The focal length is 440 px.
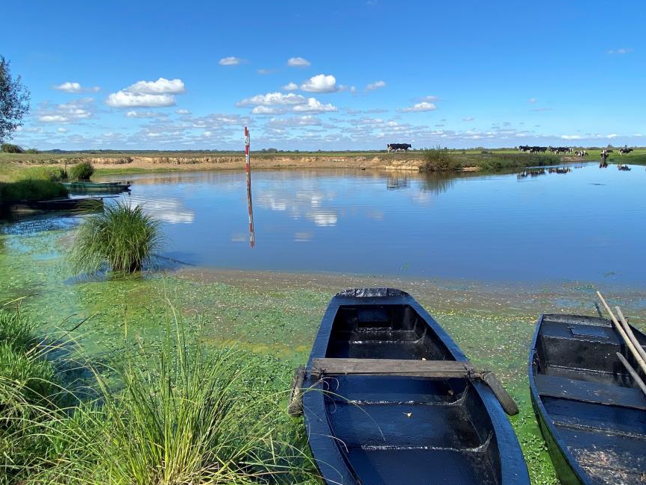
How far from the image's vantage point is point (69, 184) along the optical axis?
2844 cm

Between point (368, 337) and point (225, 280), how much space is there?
16.2 ft

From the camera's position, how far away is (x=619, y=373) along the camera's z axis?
16.2ft

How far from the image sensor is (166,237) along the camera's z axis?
1399 centimetres

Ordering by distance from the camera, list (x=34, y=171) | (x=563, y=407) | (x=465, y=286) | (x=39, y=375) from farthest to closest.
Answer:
(x=34, y=171) → (x=465, y=286) → (x=563, y=407) → (x=39, y=375)

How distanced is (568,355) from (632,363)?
2.15 feet

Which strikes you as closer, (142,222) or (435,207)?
(142,222)

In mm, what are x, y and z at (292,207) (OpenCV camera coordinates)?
(-1537, -1772, 22320)

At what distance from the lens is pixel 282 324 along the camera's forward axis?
7171mm

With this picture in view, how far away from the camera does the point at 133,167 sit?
65834mm

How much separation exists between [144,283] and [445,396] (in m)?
7.24

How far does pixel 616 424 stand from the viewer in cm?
406

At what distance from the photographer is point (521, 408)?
462cm

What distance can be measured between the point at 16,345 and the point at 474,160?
191 feet

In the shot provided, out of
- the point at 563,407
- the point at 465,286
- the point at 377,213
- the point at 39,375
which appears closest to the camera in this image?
the point at 39,375

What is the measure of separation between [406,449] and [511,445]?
934mm

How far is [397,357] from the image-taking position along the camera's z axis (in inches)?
212

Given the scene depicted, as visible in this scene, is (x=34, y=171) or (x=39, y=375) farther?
(x=34, y=171)

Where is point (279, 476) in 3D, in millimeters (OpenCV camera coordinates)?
(-297, 1622, 3119)

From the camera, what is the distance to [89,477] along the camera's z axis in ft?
7.97

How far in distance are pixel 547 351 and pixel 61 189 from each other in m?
26.1

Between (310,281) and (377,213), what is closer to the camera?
(310,281)

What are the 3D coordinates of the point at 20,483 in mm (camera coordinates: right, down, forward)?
(-1781, 1419, 2727)
